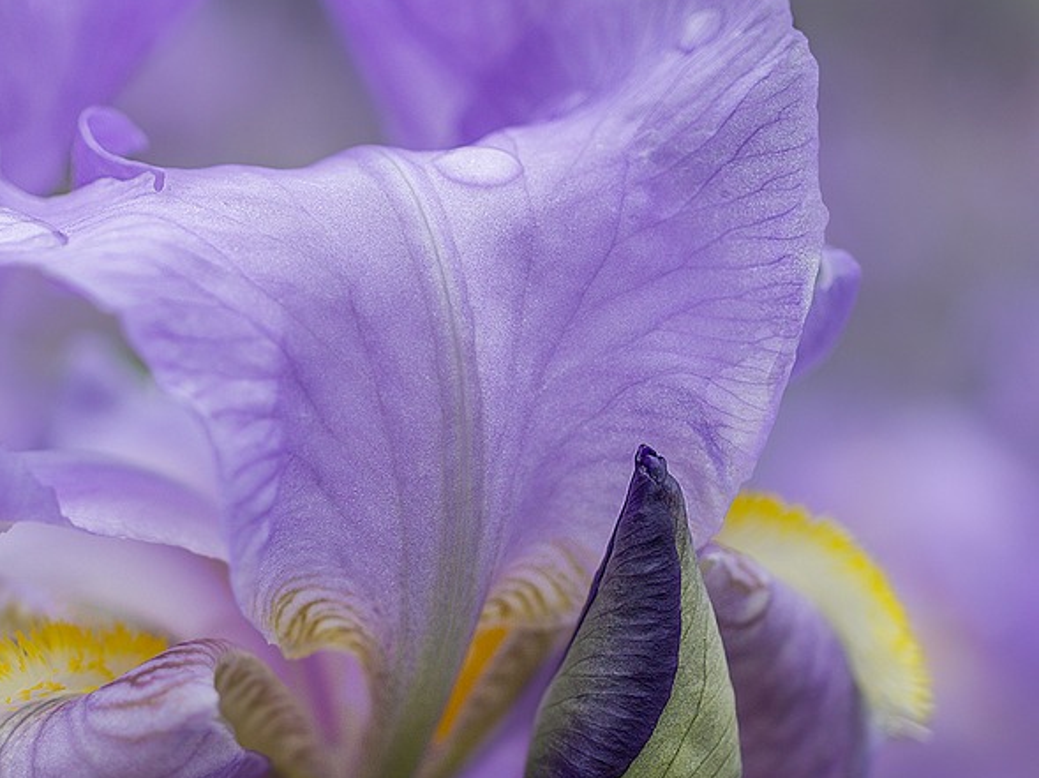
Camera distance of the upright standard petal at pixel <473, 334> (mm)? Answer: 212 mm
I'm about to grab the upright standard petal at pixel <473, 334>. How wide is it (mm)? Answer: 45 mm
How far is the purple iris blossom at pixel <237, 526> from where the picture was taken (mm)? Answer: 208 mm
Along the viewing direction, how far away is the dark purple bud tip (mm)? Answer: 206 mm
